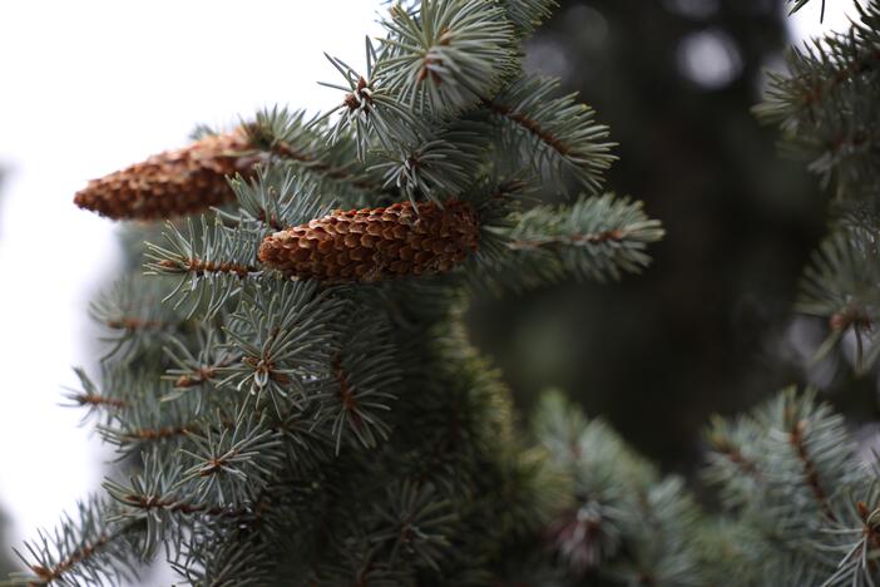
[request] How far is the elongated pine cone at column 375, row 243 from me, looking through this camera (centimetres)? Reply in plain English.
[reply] The range from the camera to the elongated pine cone at column 375, row 243 is 48.9 cm.
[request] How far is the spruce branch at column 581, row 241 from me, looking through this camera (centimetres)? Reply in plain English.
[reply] The range from the camera to the spruce branch at column 581, row 241 is 56.2 cm.
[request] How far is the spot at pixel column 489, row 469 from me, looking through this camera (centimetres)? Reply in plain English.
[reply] The range from the camera to the spot at pixel column 489, row 469 is 62.3 cm.
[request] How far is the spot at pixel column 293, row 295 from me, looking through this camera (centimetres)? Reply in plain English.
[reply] The range from the camera to the spot at pixel column 293, row 295 is 49.3 cm.
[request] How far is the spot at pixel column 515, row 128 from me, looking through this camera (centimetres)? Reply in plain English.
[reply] The range from the camera to the spot at pixel column 515, row 128 is 50.8 cm.
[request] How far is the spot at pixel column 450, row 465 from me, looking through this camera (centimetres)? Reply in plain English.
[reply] The range from the camera to the spot at pixel column 450, row 465 is 58.8 cm.
